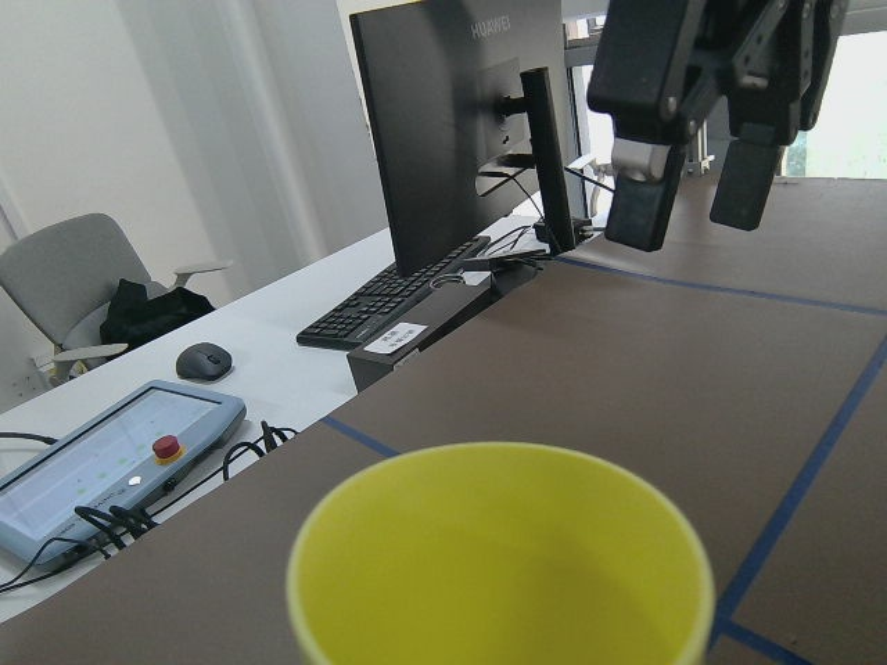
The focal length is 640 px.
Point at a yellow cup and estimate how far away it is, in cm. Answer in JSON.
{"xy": [463, 553], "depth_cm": 14.4}
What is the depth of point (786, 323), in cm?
63.2
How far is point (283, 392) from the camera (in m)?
0.894
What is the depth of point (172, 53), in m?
2.158
